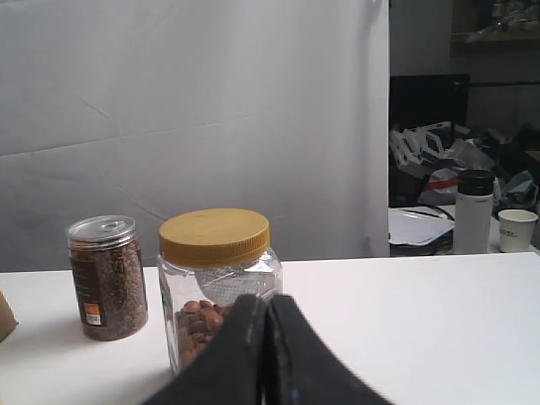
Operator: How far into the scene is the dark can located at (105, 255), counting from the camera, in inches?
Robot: 20.1
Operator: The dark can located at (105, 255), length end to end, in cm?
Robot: 13.8
